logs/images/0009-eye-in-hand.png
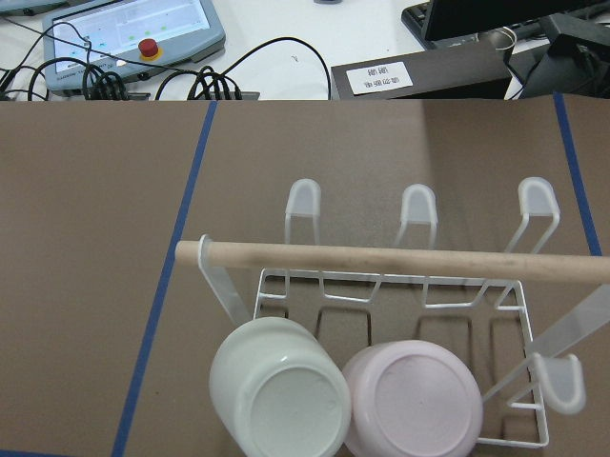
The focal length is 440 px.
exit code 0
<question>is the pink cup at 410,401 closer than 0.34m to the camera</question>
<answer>yes</answer>
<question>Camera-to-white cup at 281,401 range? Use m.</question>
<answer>0.203m</answer>
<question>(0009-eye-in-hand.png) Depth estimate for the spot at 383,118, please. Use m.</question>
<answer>0.506m</answer>
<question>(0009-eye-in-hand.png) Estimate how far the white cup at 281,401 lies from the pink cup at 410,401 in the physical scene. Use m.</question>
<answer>0.059m</answer>
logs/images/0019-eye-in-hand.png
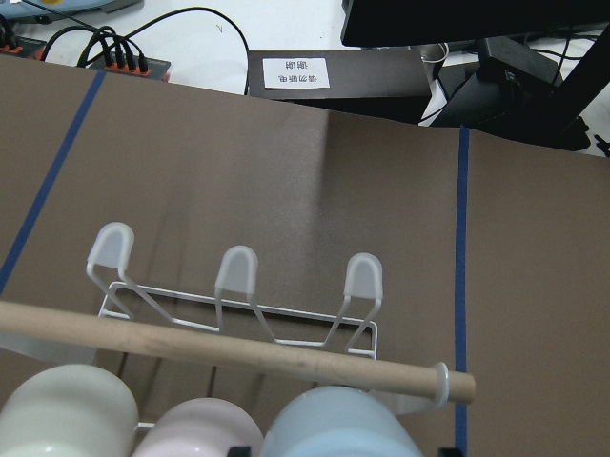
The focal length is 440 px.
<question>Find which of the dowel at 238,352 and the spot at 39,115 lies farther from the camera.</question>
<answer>the spot at 39,115</answer>
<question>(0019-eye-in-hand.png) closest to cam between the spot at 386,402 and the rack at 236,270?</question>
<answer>the rack at 236,270</answer>
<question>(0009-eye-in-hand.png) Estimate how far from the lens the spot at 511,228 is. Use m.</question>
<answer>0.422m</answer>
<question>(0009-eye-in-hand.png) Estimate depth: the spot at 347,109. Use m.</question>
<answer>0.518m</answer>
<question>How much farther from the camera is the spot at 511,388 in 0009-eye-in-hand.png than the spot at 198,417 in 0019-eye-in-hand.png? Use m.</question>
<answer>0.128m</answer>
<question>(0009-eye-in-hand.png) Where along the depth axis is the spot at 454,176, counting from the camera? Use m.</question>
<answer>0.458m</answer>
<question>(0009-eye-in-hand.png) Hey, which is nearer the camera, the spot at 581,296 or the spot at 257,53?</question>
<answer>the spot at 581,296</answer>
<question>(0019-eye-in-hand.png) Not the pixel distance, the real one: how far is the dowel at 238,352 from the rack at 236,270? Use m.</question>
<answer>0.048m</answer>
